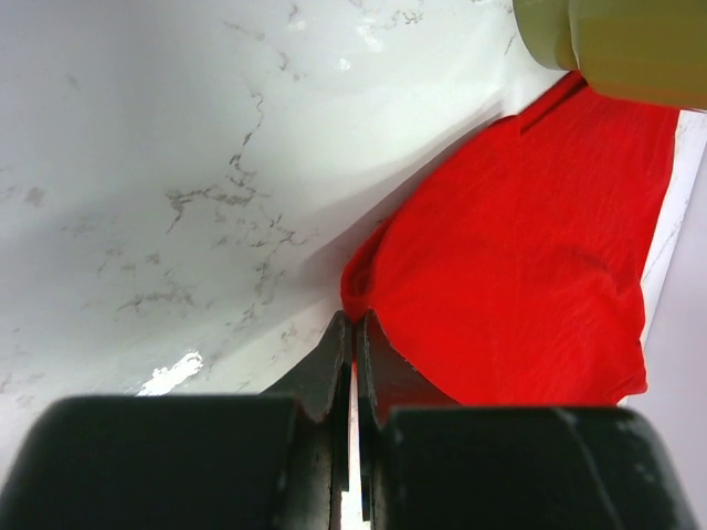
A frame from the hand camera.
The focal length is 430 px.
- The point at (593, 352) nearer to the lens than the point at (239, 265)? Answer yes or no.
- no
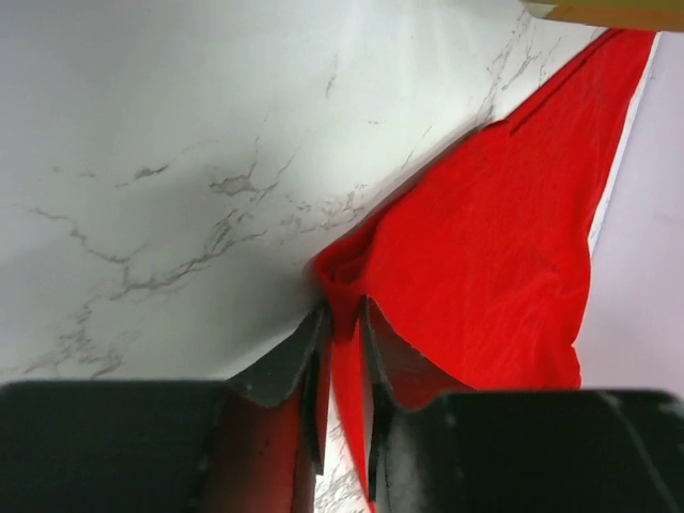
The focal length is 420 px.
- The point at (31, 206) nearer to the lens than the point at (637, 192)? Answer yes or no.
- yes
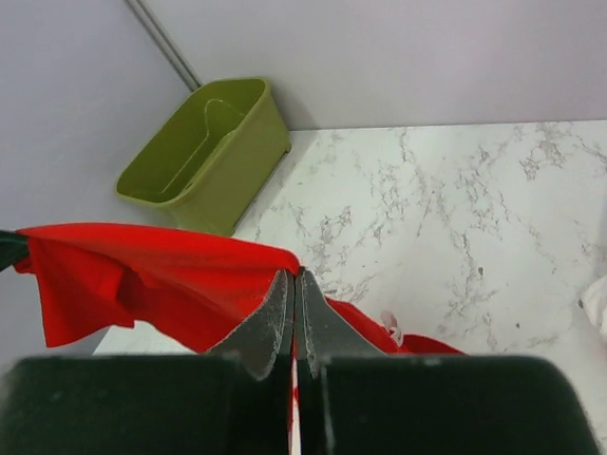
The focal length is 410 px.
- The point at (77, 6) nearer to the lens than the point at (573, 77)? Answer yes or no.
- no
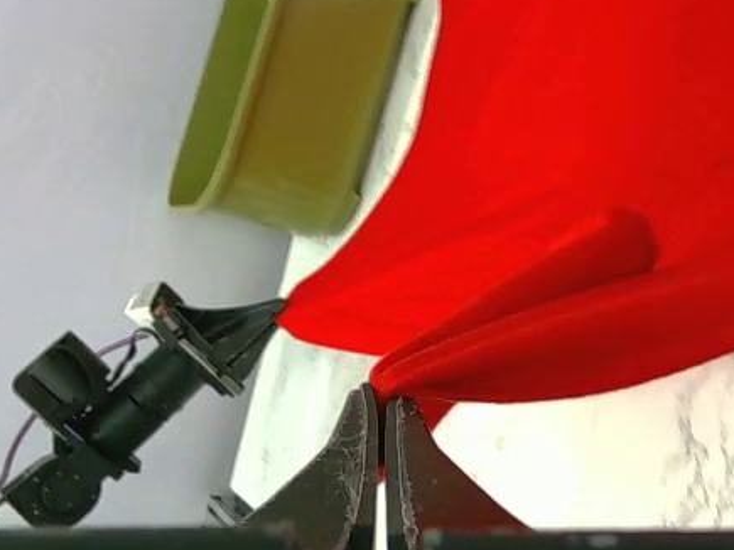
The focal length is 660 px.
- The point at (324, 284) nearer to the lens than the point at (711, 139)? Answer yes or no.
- no
